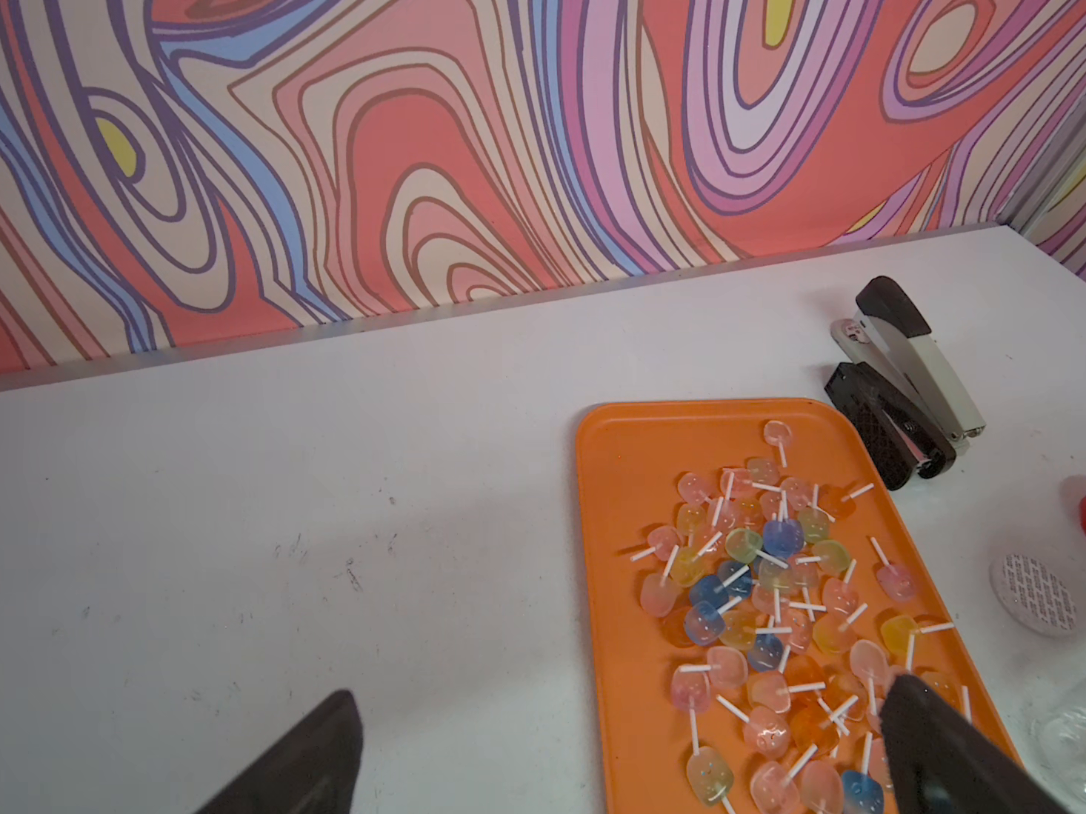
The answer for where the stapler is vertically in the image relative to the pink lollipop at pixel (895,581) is up.
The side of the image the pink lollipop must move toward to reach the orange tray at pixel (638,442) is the left.
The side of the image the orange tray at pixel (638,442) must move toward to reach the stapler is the right.
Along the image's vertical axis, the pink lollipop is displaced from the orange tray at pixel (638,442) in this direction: down.
